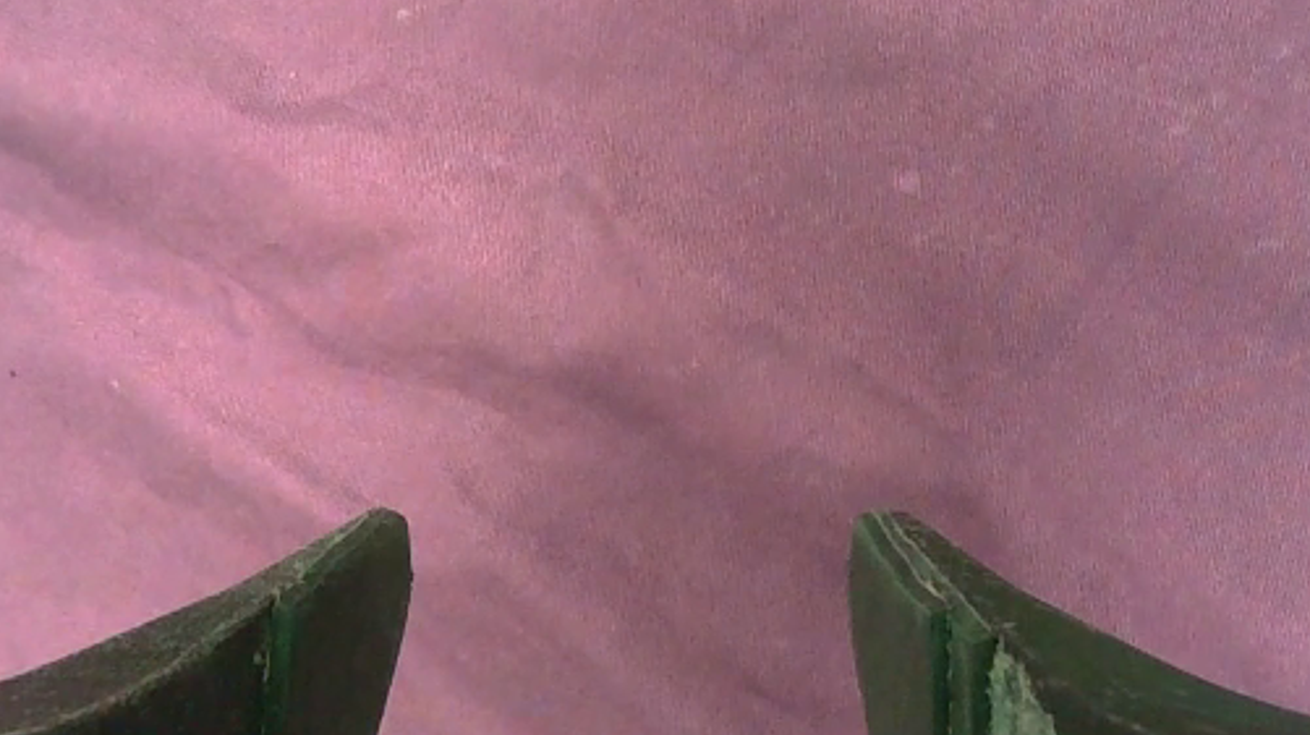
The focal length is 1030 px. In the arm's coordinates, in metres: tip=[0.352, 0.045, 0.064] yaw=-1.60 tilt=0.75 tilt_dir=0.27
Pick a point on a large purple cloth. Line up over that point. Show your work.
Large purple cloth: at (631, 179)
Going straight down, the gripper lands at: (696, 463)
Gap right in the picture ≈ -0.013 m
Gap up in the picture ≈ 0.053 m
Picture right, in the arm's axes = (cos(yaw), sin(yaw)) = (cos(-1.60), sin(-1.60)) = (-0.029, -1.000)
Picture up, in the arm's axes = (-sin(yaw), cos(yaw)) = (1.000, -0.029)
Move = gap right × picture right + gap up × picture up = -0.013 × (-0.029, -1.000) + 0.053 × (1.000, -0.029) = (0.053, 0.011) m
Goal = tip + move = (0.352, 0.045) + (0.053, 0.011) = (0.405, 0.056) m
Distance to move = √(0.053² + 0.011²) = 0.054 m
Lined up before moving (within 0.02 m)? 0.054 ≥ 0.02, so no
